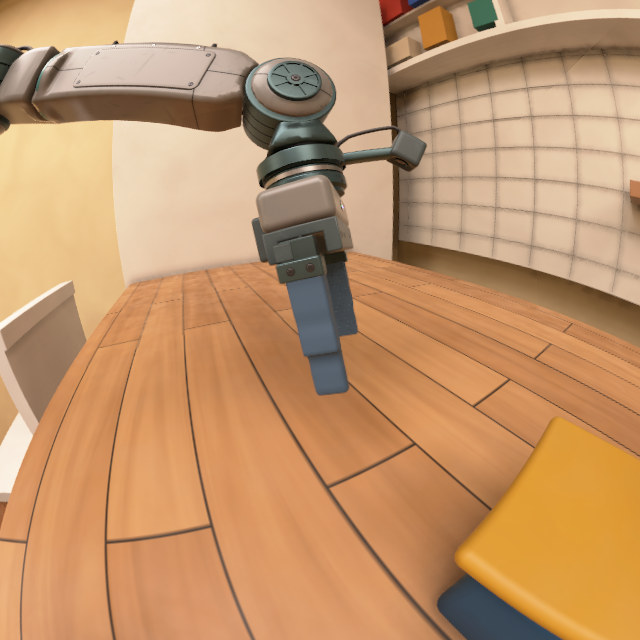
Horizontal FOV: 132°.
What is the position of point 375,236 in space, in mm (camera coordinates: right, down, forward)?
(245, -368, 1173)

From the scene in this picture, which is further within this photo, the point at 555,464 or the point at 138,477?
the point at 138,477

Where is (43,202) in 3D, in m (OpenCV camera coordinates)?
(-1.293, -0.550, 0.750)

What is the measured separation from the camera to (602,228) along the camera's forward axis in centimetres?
54.4

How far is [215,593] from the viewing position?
89 mm

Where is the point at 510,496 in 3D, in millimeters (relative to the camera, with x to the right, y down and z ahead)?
(70, 64, 70)

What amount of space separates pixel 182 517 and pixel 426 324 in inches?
15.77

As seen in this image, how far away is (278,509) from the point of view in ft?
0.49

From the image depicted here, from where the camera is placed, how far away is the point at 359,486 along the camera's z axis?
0.540 ft

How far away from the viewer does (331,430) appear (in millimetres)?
218

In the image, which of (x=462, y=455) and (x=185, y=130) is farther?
(x=185, y=130)

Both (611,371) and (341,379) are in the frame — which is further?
(611,371)

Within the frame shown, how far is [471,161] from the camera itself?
0.96m

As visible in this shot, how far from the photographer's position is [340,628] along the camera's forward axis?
74 mm

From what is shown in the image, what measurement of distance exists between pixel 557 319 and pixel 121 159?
4.110 feet

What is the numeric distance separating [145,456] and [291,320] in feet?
1.00

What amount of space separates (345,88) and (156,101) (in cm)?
109.8

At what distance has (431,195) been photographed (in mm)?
1225

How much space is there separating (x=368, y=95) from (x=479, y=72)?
0.53 meters

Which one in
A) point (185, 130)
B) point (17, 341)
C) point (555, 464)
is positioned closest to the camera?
point (555, 464)

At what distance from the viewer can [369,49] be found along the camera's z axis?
0.82m

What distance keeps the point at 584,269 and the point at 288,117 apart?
106.1cm

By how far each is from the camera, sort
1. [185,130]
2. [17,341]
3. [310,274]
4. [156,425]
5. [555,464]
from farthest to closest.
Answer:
[185,130], [17,341], [156,425], [310,274], [555,464]
